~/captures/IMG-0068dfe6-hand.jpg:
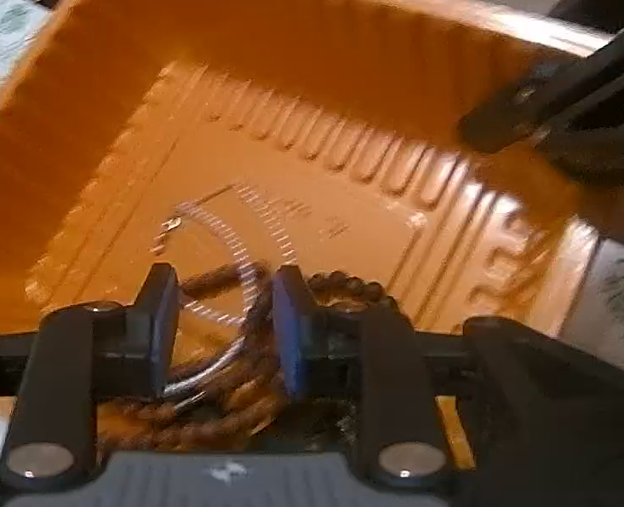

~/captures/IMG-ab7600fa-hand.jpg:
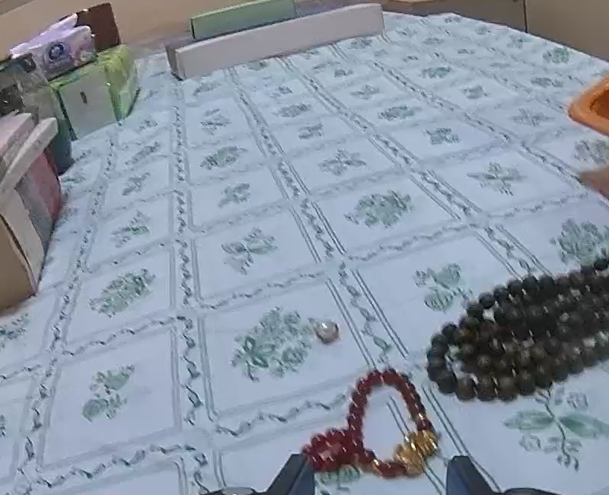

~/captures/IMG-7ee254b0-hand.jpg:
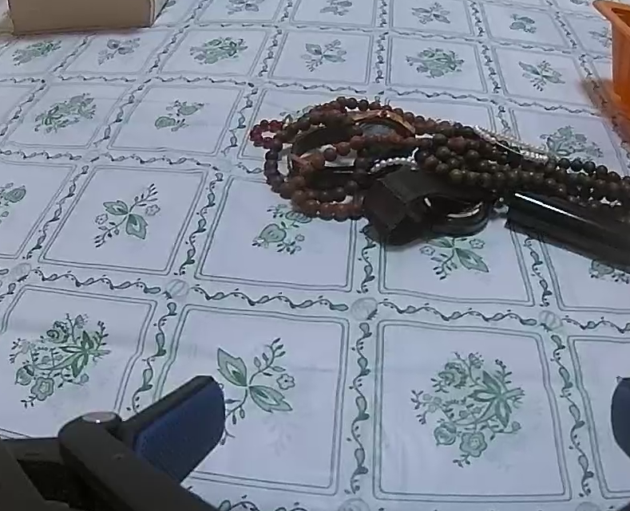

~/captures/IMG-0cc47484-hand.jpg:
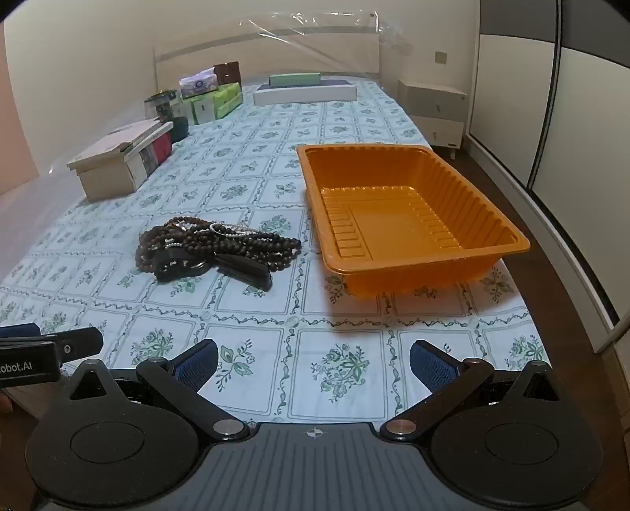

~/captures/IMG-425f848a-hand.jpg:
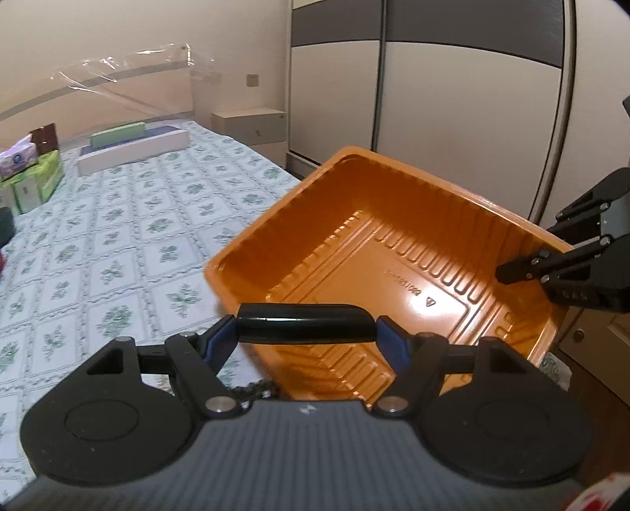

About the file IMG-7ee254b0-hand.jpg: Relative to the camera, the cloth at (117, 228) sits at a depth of 11.5 inches.
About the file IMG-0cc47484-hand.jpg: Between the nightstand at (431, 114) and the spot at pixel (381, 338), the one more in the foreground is the spot at pixel (381, 338).
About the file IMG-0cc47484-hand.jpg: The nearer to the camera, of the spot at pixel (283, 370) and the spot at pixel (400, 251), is the spot at pixel (283, 370).
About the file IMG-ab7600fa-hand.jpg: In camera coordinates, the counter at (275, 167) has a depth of 17.7 inches.
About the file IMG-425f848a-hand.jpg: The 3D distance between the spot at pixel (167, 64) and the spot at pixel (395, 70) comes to 49.6 inches.
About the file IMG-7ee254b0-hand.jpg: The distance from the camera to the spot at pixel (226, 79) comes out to 15.8 inches.
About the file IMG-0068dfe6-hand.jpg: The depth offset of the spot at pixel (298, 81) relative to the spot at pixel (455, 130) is 1.4 inches.
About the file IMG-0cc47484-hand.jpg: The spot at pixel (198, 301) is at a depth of 10.9 inches.
